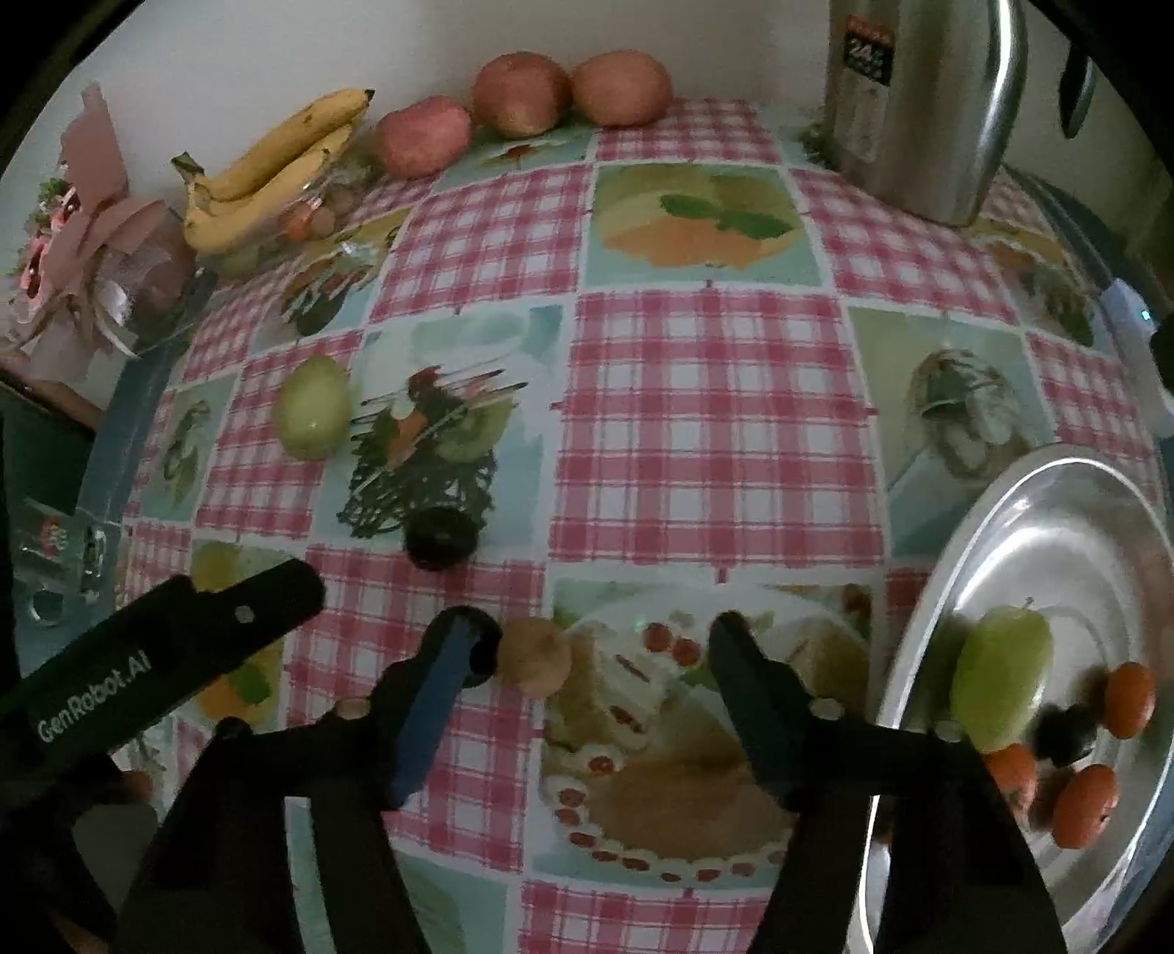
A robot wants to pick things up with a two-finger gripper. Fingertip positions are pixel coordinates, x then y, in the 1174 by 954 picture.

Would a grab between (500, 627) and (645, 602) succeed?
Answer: No

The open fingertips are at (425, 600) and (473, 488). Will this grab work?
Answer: Yes

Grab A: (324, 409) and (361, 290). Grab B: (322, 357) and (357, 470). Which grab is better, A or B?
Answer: B

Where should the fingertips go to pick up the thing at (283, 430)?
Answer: [[316, 490], [347, 346]]

